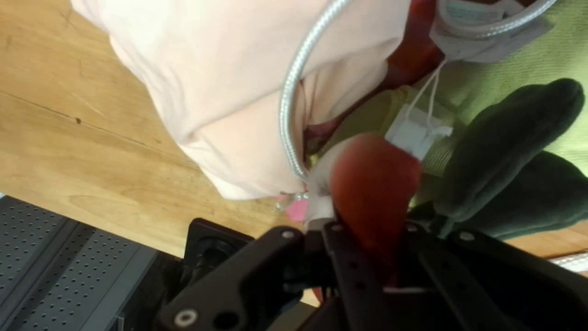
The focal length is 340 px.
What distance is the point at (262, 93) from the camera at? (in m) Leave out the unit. 0.167
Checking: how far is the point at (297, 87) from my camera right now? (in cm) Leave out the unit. 16.5
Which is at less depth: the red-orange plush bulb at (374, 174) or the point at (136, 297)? red-orange plush bulb at (374, 174)
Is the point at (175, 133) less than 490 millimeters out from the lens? Yes.
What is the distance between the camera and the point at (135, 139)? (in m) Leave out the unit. 0.315
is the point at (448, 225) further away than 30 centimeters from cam No.
